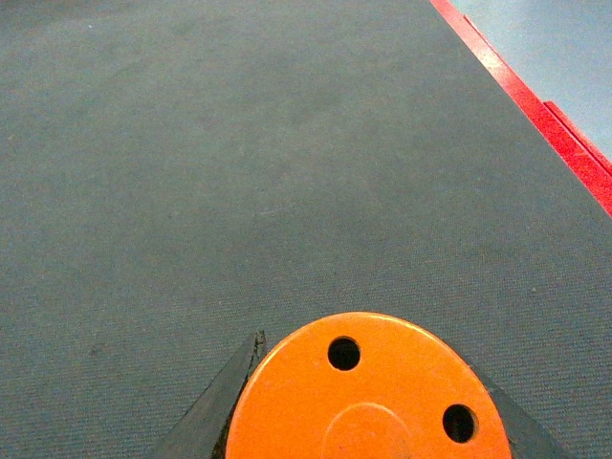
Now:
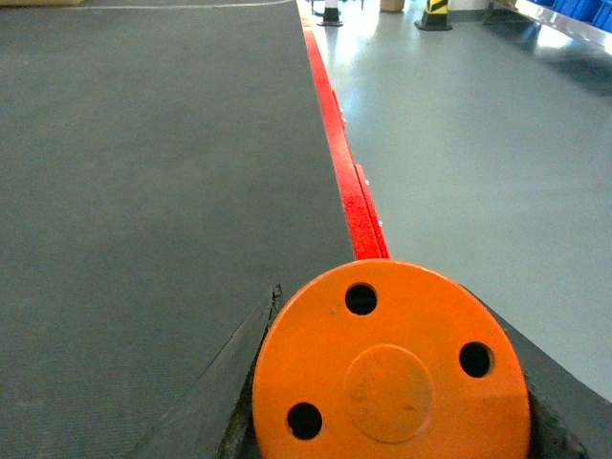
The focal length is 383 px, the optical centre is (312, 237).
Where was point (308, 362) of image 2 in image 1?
moved
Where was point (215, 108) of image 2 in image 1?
[325, 49]
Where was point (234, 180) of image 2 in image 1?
[389, 133]
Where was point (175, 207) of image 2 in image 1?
[325, 173]
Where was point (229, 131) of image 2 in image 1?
[353, 74]
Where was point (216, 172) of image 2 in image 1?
[360, 125]
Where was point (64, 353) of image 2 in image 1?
hidden
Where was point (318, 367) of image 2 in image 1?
moved
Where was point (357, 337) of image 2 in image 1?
moved
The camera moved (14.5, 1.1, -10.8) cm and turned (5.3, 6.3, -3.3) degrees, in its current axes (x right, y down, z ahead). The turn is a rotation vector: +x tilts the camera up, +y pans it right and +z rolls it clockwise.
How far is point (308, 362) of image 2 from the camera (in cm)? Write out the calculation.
In image 1: it moved, so can't triangulate
Depth ≈ 6.7 cm
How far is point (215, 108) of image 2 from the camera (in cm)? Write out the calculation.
In image 1: (325, 49)
Lens distortion: small
Corrected for the turn = (325, 49) rotated by (-5.3, -6.3, 3.3) degrees = (293, 91)
Disparity in x = 293 − 215 = 78 px
Pixels from centre = 293 − 312 = -19 px
Depth = (focal length × move right − pixels from centre × move ahead) ÷ disparity = (383 × 14.5 − (-19) × (-10.8)) ÷ 78 = (5553.5 − 205.2) ÷ 78 = 5348.3 ÷ 78 = 68.6 cm
